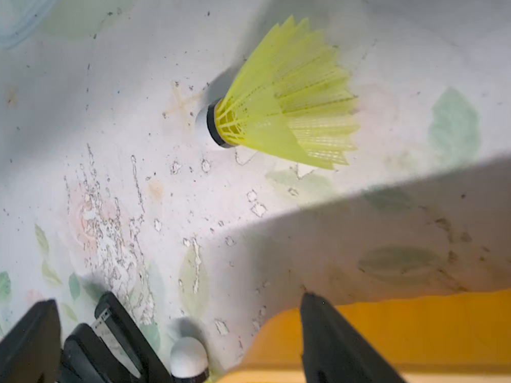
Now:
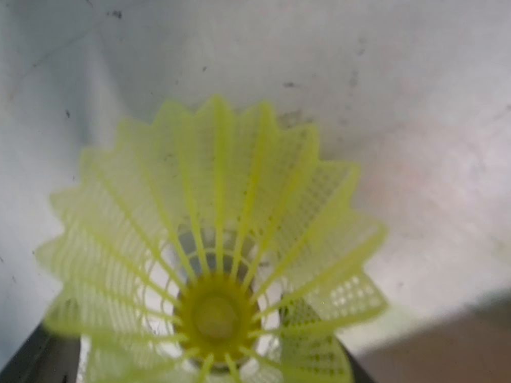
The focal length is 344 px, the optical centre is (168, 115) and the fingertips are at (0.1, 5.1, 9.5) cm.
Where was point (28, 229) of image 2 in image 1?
[129, 74]
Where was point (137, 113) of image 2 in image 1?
[251, 30]
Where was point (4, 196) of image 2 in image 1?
[125, 46]
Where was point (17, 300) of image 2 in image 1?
[75, 125]
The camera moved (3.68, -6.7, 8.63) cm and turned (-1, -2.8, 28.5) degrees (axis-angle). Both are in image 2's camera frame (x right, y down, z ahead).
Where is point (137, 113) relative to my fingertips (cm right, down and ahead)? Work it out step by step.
Match in image 1: (251, 30)
Lens distortion: small, but non-square pixels can throw off triangulation
Depth by eye ~ 10.5 cm
Right of the camera = (x - centre x) * depth / focal length = (137 - 168) * 10.5 / 344 = -0.9 cm
Down from the camera = (y - centre y) * depth / focal length = (113 - 115) * 10.5 / 344 = -0.1 cm
From the fingertips = (right, down, depth) - fingertips = (-0.9, -0.1, 10.5) - (0.1, 5.1, 9.5) = (-1.0, -5.2, 1.0) cm
If I closed now, would that point be between the fingertips? no
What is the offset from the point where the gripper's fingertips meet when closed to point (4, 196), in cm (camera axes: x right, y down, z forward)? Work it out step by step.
Match in image 1: (125, 46)
Lens distortion: small, but non-square pixels can throw off triangulation
Depth by eye ~ 15.7 cm
Right of the camera ~ -7.5 cm
Down from the camera ~ 3.4 cm
From the fingertips = (right, down, depth) - fingertips = (-7.5, 3.4, 15.7) - (0.1, 5.1, 9.5) = (-7.6, -1.7, 6.2) cm
If I closed now, would that point be between the fingertips? no
